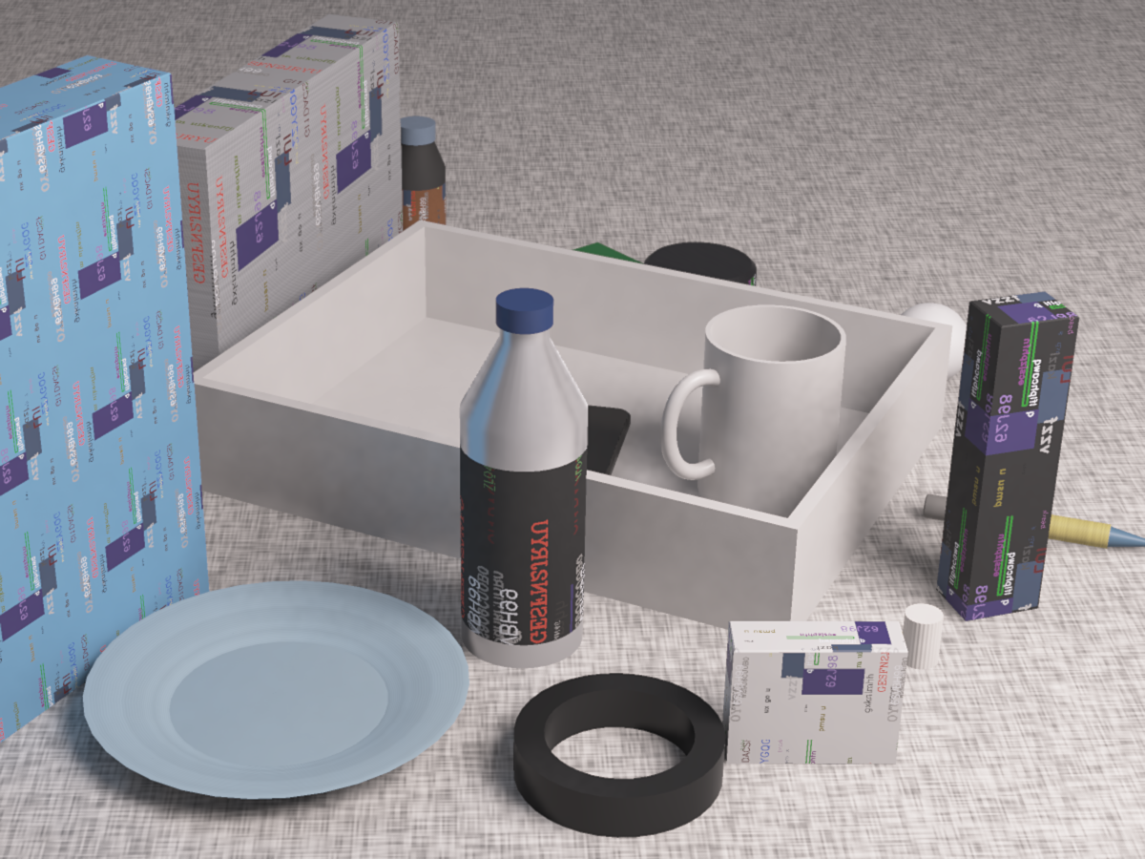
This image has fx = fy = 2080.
**Question:** How far away from the viewer does the surface at [986, 415] sit? Tell me briefly.
**Answer:** Close to 1133 mm.

**Question:** What depth does the camera see the mug located at [762, 407] at? Answer in a sentence.
**Answer:** It's about 1246 mm away.

**Question:** How much distance separates the camera from the surface at [843, 345]? Tell me briefly.
**Answer:** Maybe 1257 mm.

